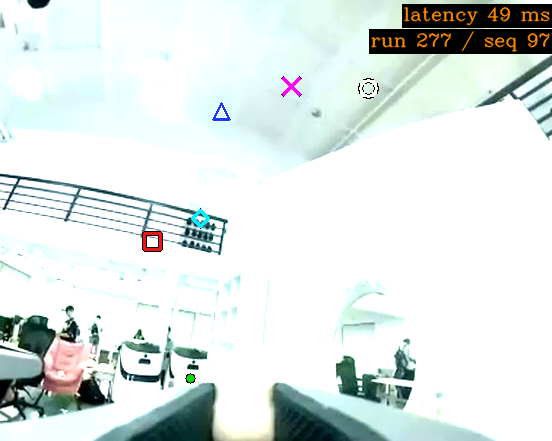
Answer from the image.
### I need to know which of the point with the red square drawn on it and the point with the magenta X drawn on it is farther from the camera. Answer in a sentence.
For the point with the red square drawn on it versus the point with the magenta X drawn on it, the deeper object is the point with the magenta X drawn on it.

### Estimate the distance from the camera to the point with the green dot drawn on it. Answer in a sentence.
The point with the green dot drawn on it appears at a camera distance of 2.17 m.

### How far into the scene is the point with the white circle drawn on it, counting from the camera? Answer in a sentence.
Relative to the camera, the point with the white circle drawn on it sits at a depth of 4.42 m.

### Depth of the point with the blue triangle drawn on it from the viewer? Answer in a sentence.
Measured from the camera, the point with the blue triangle drawn on it is 4.99 m away.

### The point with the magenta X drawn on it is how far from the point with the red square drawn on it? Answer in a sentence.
Between the point with the red square drawn on it and the point with the magenta X drawn on it, the distance is 4.12 m.

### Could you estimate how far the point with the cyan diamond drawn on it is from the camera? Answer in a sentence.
The camera's distance to the point with the cyan diamond drawn on it comes out to 4.33 m.

